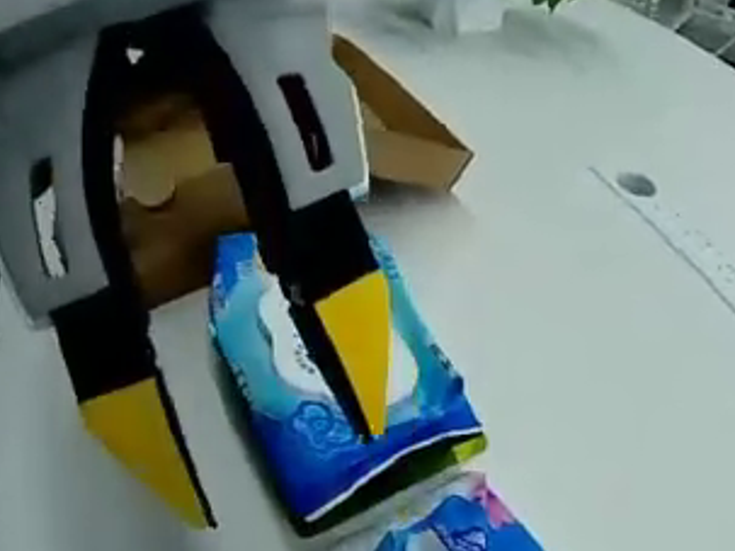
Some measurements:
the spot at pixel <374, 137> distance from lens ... 33.4 centimetres
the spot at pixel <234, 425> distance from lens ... 28.7 centimetres
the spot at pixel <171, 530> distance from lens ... 24.3 centimetres
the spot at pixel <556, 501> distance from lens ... 23.9 centimetres
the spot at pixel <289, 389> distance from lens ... 24.7 centimetres
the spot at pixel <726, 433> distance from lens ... 25.4 centimetres
